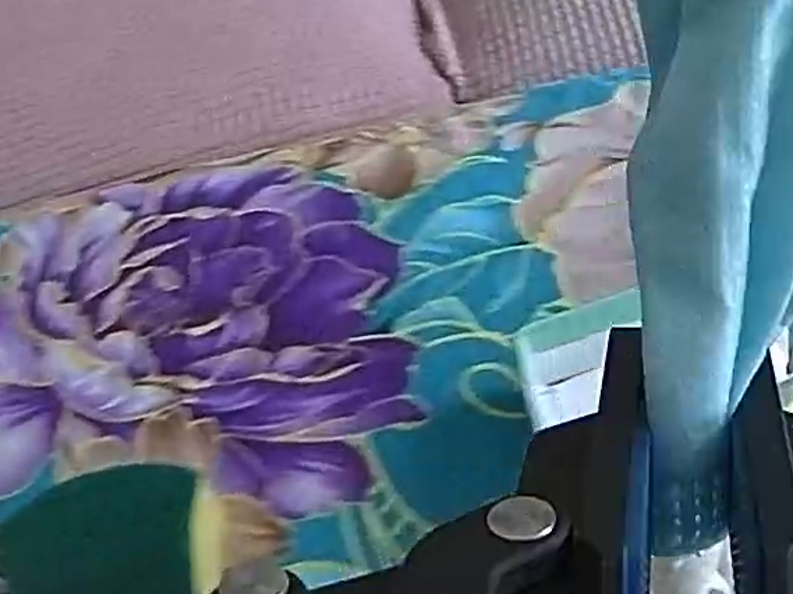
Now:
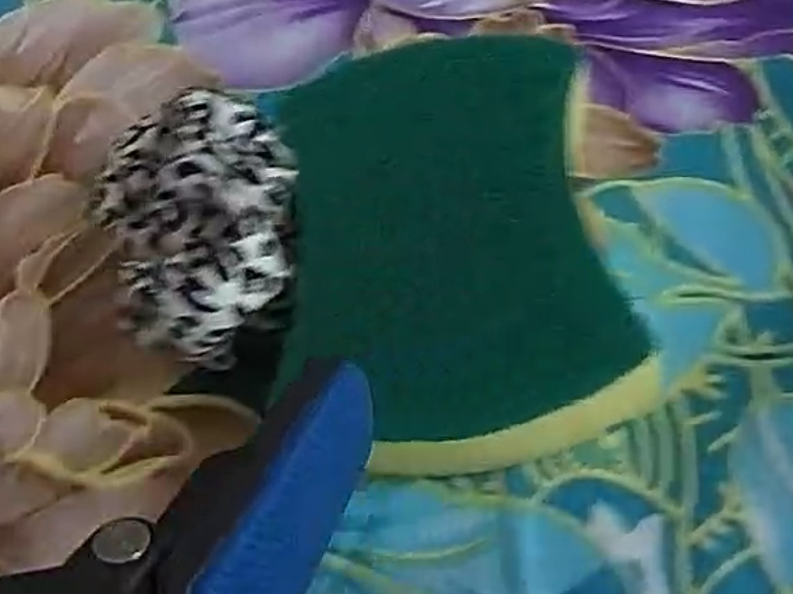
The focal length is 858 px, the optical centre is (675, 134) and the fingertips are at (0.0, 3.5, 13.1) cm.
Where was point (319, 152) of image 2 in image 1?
[24, 580]
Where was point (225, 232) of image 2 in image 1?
out of view
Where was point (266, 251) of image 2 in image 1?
out of view
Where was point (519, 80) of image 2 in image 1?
[156, 506]
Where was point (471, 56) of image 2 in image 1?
[121, 486]
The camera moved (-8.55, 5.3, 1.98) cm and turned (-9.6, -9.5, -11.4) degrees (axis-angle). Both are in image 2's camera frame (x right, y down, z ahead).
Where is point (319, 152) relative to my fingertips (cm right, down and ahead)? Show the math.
In image 1: (24, 580)
Lens distortion: too large to triangulate
Estimated depth ≈ 18.0 cm
Right of the camera ≈ -7.9 cm
Down from the camera ≈ 0.4 cm
From the fingertips = (right, down, depth) − fingertips = (-7.9, 0.4, 18.0) − (0.0, 3.5, 13.1) = (-7.9, -3.1, 4.9) cm
If I closed now, would that point be between the fingertips? no
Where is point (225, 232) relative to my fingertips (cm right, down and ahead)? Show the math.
In image 1: out of view, so can't triangulate
Estimated depth ≈ 15.6 cm
Right of the camera ≈ -9.1 cm
Down from the camera ≈ 2.0 cm
From the fingertips = (right, down, depth) − fingertips = (-9.1, 2.0, 15.6) − (0.0, 3.5, 13.1) = (-9.1, -1.5, 2.5) cm
If I closed now, would that point be between the fingertips? no
